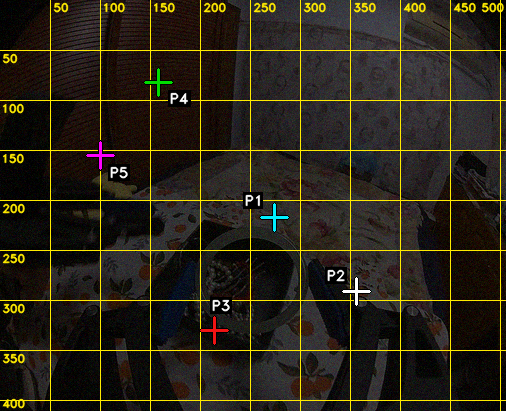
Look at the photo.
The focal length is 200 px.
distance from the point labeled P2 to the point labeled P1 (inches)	23
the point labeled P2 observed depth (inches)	9
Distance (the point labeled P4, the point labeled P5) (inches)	18
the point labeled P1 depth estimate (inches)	32
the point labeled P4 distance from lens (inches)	29
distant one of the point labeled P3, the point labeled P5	point labeled P5
